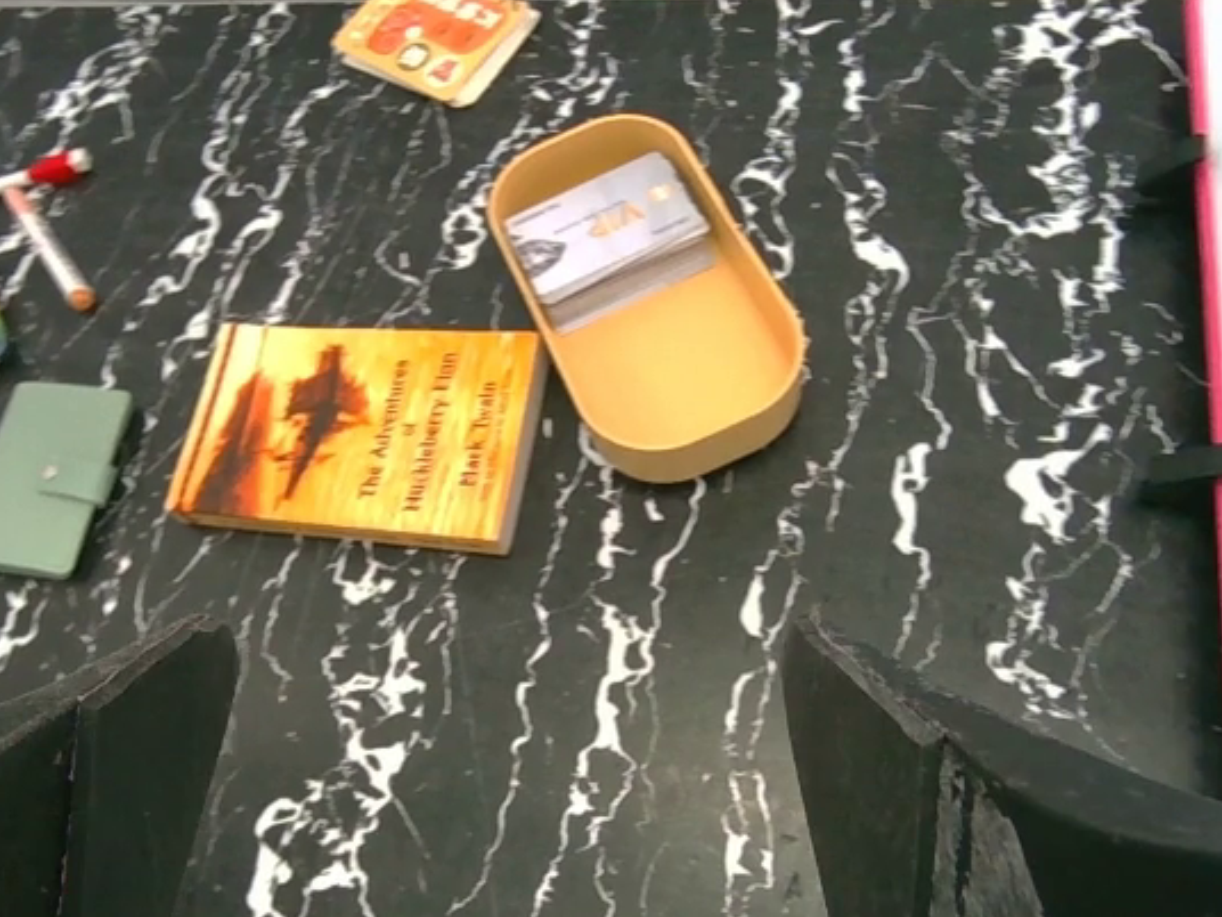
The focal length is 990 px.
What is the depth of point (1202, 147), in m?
0.42
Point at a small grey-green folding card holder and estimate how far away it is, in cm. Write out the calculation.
Position in the image: (44, 482)
Endpoints: (5, 571), (85, 387)
Size in pixels = √((85 - 5)² + (571 - 387)²) = 201 px
Actual size ≈ 10.7 cm
Depth = focal length · actual size / size in pixels = 990 · 10.7 / 201 = 52.7 cm
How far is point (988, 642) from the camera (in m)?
0.40
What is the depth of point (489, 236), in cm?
53.6
